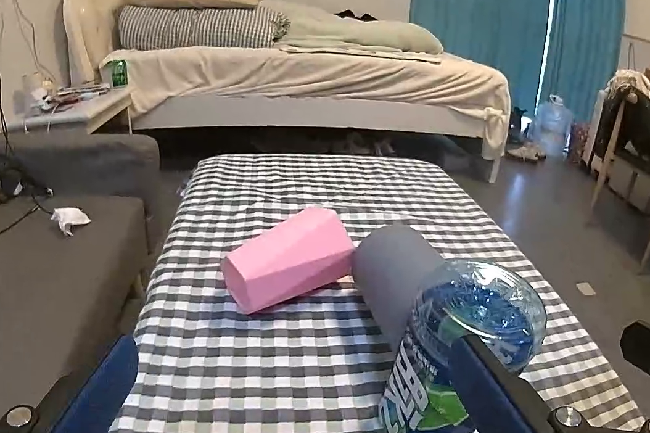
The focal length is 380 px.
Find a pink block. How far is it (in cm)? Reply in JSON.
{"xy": [301, 255], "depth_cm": 29.1}
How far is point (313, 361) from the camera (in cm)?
26.2
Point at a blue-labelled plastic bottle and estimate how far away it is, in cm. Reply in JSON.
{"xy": [486, 300], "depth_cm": 16.4}
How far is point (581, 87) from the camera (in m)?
2.632
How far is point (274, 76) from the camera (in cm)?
157.7
